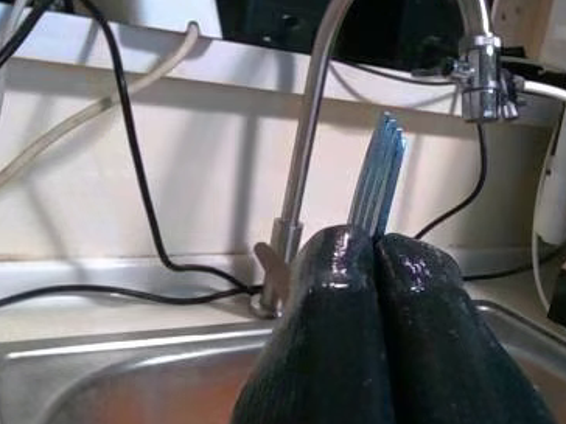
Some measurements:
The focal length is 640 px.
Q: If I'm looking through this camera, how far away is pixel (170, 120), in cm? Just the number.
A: 55.6
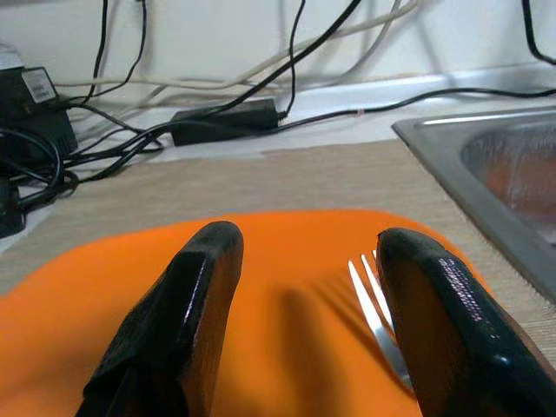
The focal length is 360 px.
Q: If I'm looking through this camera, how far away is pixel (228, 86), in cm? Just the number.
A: 45.4
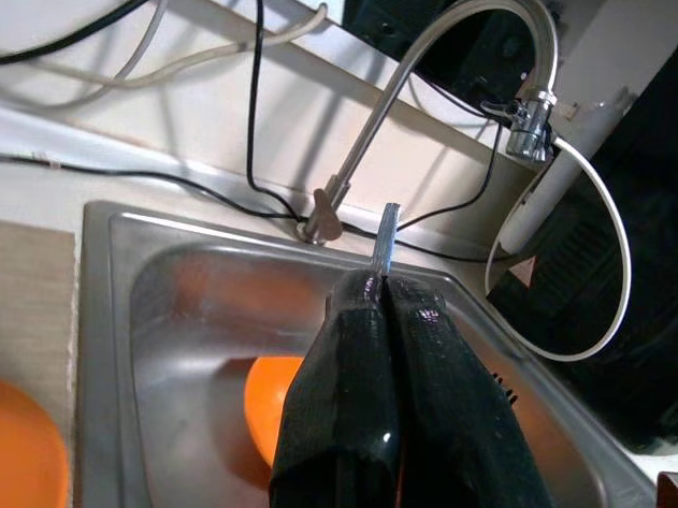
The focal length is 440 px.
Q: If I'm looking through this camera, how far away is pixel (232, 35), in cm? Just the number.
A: 44.8
